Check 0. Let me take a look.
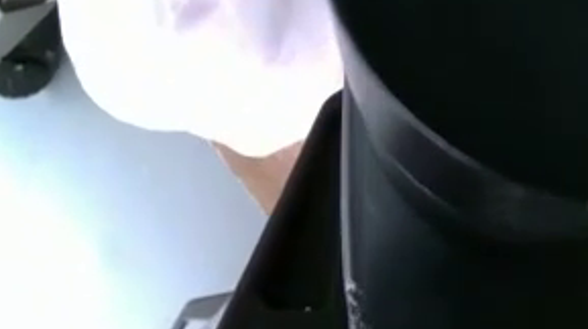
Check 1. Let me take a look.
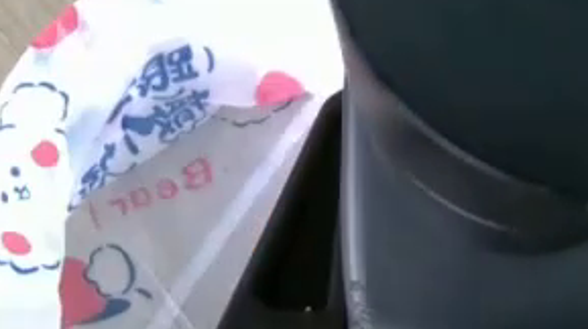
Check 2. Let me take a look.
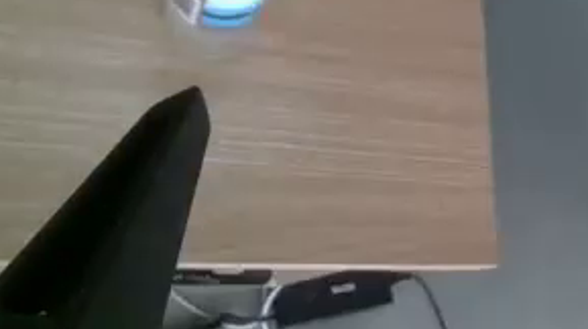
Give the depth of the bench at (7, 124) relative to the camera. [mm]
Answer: 418 mm.
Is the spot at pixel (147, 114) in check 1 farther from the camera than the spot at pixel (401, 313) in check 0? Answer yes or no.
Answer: Yes.
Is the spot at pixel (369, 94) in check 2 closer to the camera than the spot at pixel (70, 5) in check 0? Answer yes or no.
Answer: No.
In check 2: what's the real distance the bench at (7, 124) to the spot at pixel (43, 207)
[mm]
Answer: 53 mm.
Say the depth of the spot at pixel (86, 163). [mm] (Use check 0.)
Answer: 1585 mm.
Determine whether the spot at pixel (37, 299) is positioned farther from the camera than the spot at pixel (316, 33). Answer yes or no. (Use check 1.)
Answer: No.
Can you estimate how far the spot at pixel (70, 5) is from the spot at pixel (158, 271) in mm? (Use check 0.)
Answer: 1169 mm.
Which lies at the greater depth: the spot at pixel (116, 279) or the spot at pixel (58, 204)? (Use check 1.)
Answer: The spot at pixel (116, 279).
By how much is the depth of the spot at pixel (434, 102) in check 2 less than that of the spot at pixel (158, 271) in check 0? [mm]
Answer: 931 mm.
